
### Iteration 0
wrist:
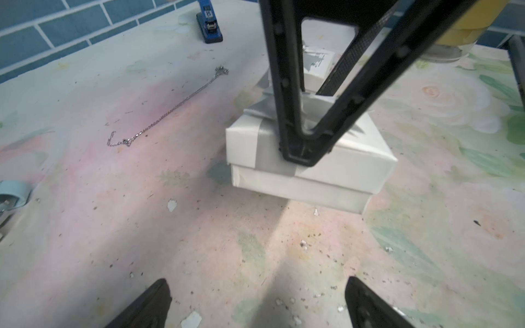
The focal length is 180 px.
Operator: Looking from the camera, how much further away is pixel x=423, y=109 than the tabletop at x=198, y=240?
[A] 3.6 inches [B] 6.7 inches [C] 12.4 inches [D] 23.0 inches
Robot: [A] 3.6 inches
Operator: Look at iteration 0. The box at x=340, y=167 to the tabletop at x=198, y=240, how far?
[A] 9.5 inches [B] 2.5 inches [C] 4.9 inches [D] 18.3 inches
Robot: [C] 4.9 inches
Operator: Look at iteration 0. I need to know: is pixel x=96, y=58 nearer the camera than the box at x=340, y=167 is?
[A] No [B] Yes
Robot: [A] No

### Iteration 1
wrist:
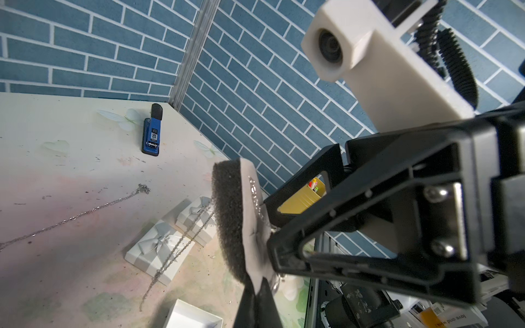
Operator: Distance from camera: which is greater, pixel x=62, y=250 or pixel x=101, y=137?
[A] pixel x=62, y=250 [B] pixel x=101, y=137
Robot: [B] pixel x=101, y=137
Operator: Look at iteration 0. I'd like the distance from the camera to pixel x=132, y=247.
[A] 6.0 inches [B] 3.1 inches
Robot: [A] 6.0 inches
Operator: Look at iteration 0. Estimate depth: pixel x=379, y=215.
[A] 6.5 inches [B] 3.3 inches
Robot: [A] 6.5 inches
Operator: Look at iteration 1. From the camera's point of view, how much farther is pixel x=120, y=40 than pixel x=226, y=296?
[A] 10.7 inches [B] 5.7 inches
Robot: [B] 5.7 inches
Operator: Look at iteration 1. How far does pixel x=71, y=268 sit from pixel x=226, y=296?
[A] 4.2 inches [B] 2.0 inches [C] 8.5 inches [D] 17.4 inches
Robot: [C] 8.5 inches
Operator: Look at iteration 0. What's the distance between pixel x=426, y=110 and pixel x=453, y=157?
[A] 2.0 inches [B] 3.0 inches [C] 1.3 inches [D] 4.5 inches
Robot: [B] 3.0 inches
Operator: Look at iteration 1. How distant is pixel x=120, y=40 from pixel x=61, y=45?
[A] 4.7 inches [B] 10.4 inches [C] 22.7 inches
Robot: [A] 4.7 inches
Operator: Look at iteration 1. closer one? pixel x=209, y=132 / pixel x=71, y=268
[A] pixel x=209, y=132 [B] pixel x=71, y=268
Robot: [B] pixel x=71, y=268
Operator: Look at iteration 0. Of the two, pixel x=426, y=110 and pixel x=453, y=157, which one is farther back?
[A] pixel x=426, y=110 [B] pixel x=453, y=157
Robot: [A] pixel x=426, y=110
